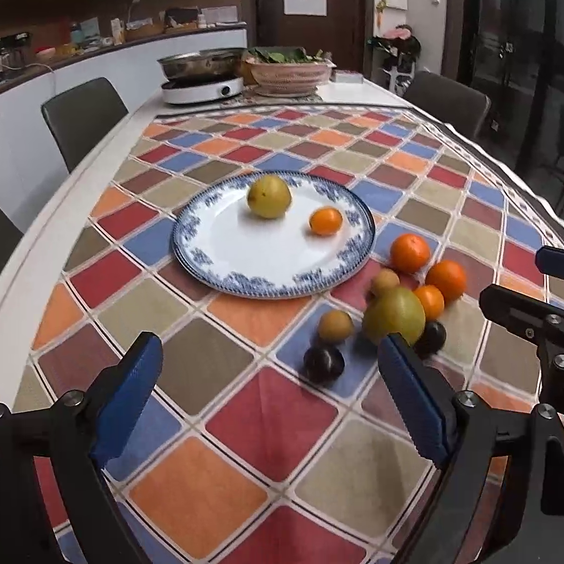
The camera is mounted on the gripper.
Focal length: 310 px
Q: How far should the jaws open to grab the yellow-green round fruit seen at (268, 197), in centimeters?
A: Around 4.9 cm.
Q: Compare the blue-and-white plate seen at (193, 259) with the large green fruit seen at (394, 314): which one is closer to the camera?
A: The large green fruit.
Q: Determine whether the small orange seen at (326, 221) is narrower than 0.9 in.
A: No.
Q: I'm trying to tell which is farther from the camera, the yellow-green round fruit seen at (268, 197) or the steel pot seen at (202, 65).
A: The steel pot.
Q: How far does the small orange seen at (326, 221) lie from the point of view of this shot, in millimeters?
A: Around 312 mm.
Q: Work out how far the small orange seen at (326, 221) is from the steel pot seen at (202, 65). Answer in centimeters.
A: Around 66.9 cm.
